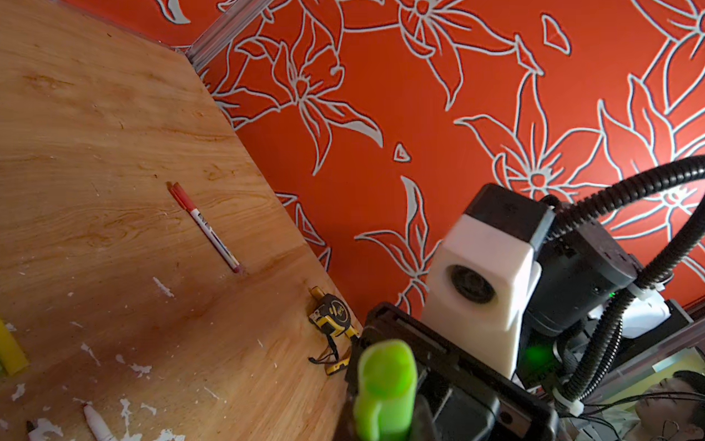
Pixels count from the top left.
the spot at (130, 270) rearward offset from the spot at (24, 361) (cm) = 11.9
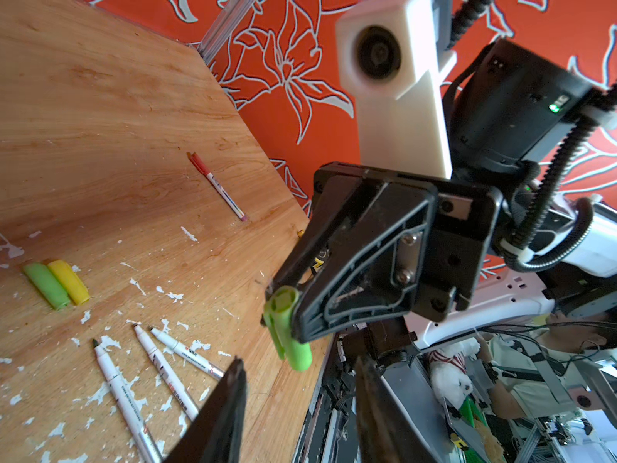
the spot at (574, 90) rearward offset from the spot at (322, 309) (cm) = 4.0
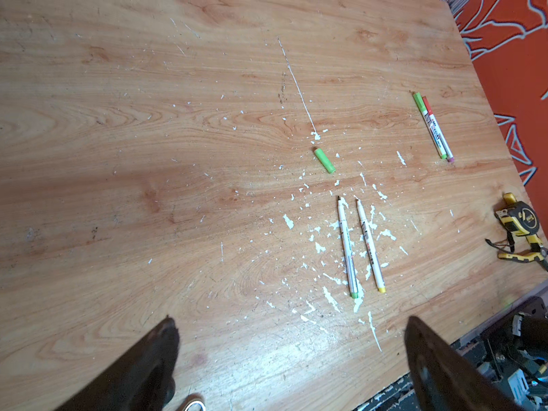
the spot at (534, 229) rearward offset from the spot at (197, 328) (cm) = 17.1
